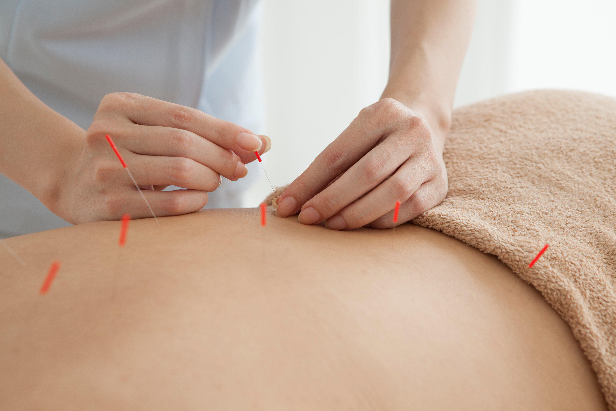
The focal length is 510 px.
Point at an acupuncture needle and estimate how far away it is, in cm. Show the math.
Location: (129, 174)
Opposite edges: (106, 134), (159, 224)
Size in the image = √((159 − 106)² + (224 − 134)²) = 104 px
True size ≈ 5.2 cm
Distance = focal length × true size ÷ size in the image = 510 × 5.2 ÷ 104 = 25.5 cm
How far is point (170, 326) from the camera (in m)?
0.180
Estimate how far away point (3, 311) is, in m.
0.188
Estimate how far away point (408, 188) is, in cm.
26.0
